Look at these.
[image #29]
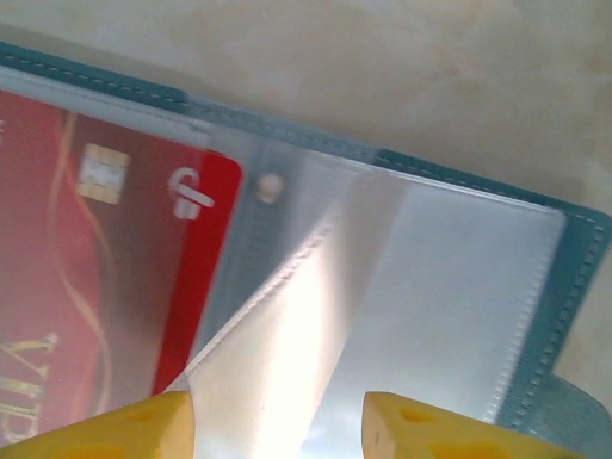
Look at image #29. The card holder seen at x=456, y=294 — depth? roughly 4.3 inches
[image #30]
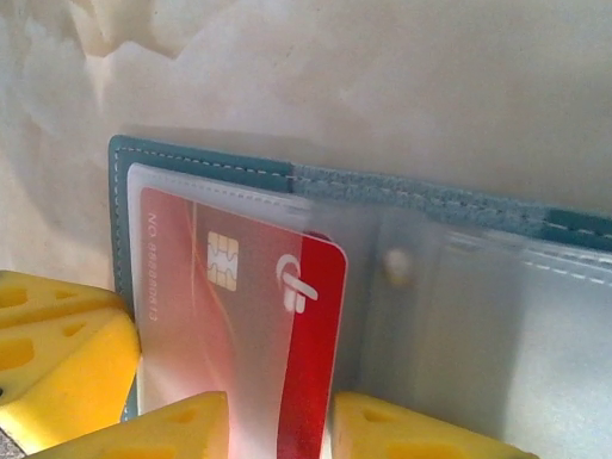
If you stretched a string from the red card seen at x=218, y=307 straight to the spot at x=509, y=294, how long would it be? roughly 2.2 inches
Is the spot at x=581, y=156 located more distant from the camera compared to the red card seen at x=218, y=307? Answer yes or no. no
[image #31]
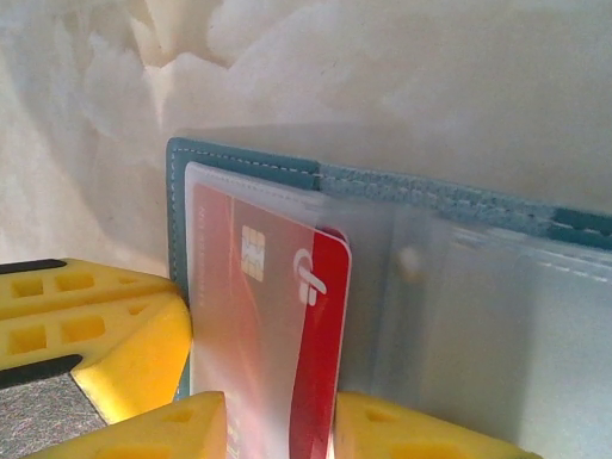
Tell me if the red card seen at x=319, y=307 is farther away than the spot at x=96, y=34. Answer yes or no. no
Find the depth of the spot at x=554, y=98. roughly 3.1 inches
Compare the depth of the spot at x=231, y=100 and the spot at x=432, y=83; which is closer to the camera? the spot at x=432, y=83
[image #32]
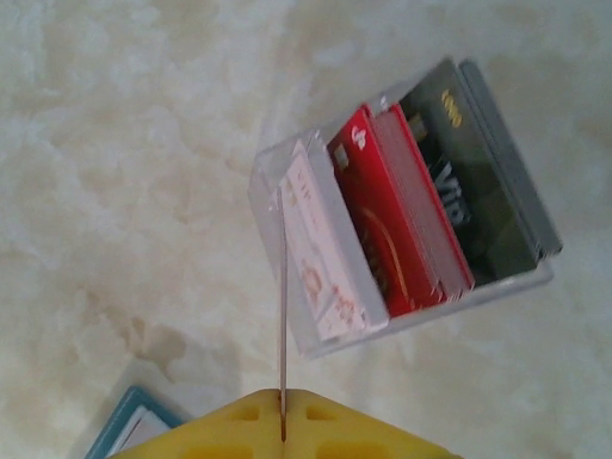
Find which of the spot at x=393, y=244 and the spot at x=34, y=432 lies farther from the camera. the spot at x=34, y=432
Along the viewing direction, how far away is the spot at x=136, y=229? roughly 11.3 inches
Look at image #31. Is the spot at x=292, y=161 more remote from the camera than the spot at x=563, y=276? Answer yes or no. yes
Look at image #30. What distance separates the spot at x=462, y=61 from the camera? roughly 2.9 inches
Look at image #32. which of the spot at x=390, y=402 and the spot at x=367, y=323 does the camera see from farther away the spot at x=390, y=402
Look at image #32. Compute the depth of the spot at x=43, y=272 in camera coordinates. roughly 11.6 inches
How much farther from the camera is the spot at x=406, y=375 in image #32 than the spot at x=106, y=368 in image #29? 5.8 inches
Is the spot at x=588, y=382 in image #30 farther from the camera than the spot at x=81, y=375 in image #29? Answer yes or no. no
